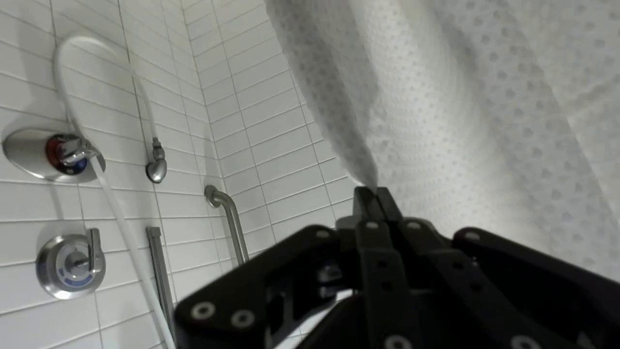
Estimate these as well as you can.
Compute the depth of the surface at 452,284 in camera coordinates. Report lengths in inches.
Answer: About 3.5 in from the camera.
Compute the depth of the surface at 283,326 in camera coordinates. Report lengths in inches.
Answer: About 4.0 in from the camera.
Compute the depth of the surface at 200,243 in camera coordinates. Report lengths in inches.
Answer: About 41.4 in from the camera.
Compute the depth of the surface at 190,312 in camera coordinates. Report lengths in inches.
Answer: About 3.3 in from the camera.
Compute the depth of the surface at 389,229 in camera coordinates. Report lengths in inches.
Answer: About 5.1 in from the camera.
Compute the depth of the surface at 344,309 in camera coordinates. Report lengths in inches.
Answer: About 3.5 in from the camera.
